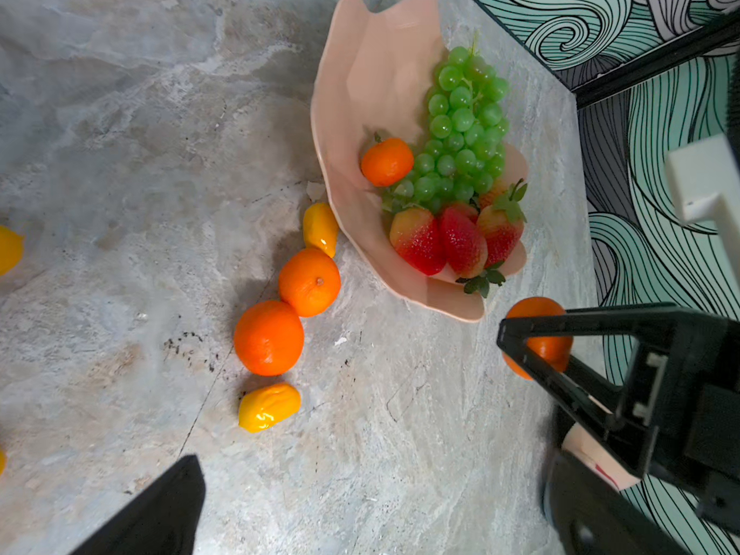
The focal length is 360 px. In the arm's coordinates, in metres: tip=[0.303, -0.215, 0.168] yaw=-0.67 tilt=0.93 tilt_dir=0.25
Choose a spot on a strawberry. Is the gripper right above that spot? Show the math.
Strawberry: pixel (416, 238)
Spot straight below the gripper: (202, 406)
Gap right in the image ≈ 0.134 m
Gap up in the image ≈ 0.110 m
Image right, in the arm's axes = (cos(yaw), sin(yaw)) = (cos(-0.67), sin(-0.67)) = (0.784, -0.621)
Image up, in the arm's axes = (-sin(yaw), cos(yaw)) = (0.621, 0.784)
Move = gap right × image right + gap up × image up = 0.134 × (0.784, -0.621) + 0.110 × (0.621, 0.784) = (0.173, 0.003) m
New position = tip + move = (0.303, -0.215) + (0.173, 0.003) = (0.476, -0.212) m
Length of the move = √(0.173² + 0.003²) = 0.173 m
Lined up (within 0.02 m)? 0.173 ≥ 0.02, so no
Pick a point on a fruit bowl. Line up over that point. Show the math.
Fruit bowl: pixel (383, 49)
Spot straight below the gripper: (202, 406)
Gap right in the image ≈ 0.105 m
Gap up in the image ≈ 0.259 m
Image right, in the arm's axes = (cos(yaw), sin(yaw)) = (cos(-0.67), sin(-0.67)) = (0.784, -0.621)
Image up, in the arm's axes = (-sin(yaw), cos(yaw)) = (0.621, 0.784)
Move = gap right × image right + gap up × image up = 0.105 × (0.784, -0.621) + 0.259 × (0.621, 0.784) = (0.243, 0.138) m
New position = tip + move = (0.303, -0.215) + (0.243, 0.138) = (0.546, -0.077) m
Length of the move = √(0.243² + 0.138²) = 0.279 m
Lined up before moving (within 0.02 m)? 0.279 ≥ 0.02, so no
